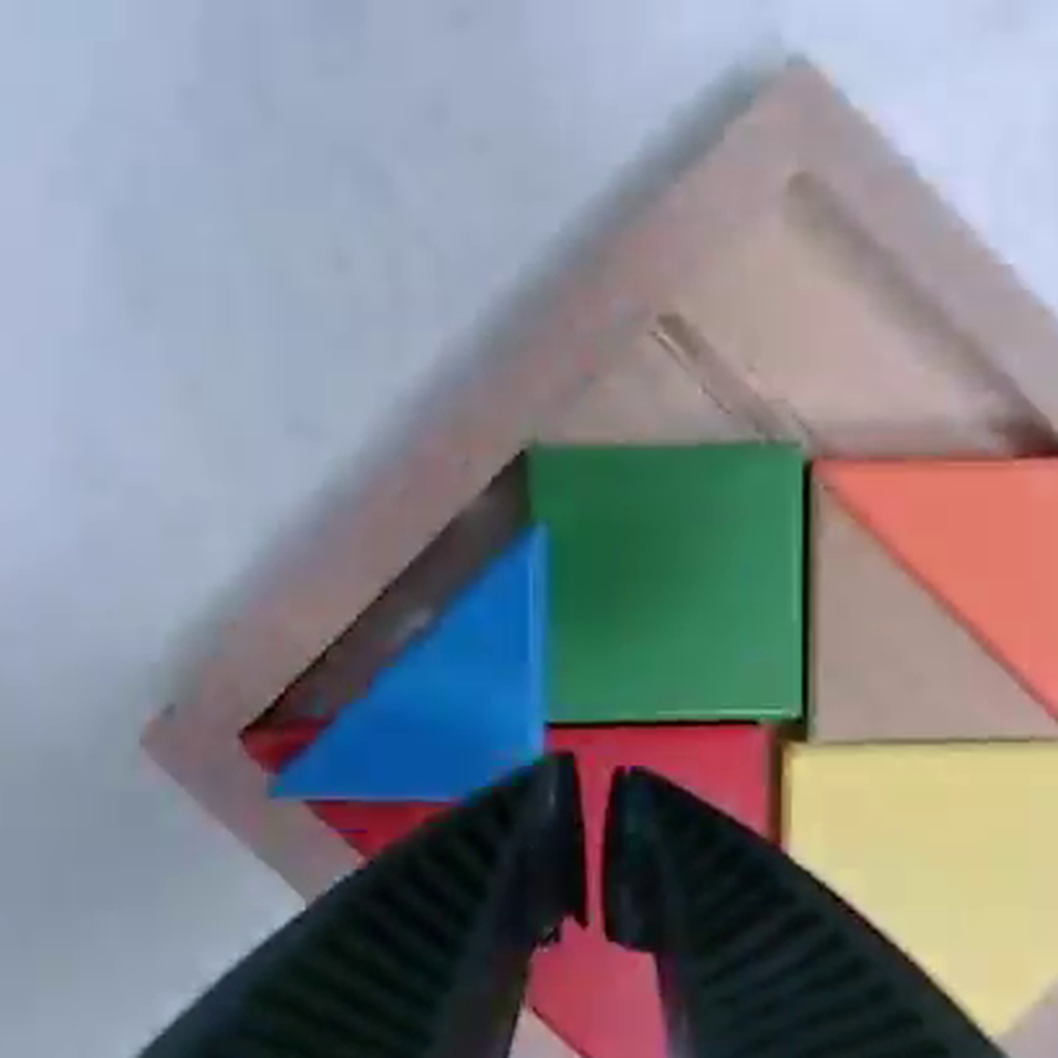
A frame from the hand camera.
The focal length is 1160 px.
**Grasp planning: width of the green square in millimetres? Answer in a sentence.**
I'd say 31 mm.

**what is distance of the small blue triangle to the camera
In millimetres, please. Tell me briefly.**
Looks like 146 mm.

**For this image, determine the depth of the green square. In millimetres, please. Tell me briefly.**
Roughly 144 mm from the viewpoint.

